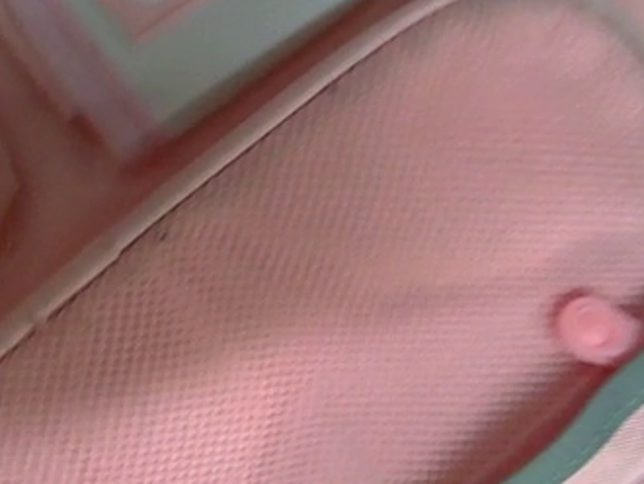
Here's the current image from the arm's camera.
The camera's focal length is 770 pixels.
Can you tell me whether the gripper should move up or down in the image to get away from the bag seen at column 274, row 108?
down
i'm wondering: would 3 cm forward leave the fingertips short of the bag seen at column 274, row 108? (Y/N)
Y
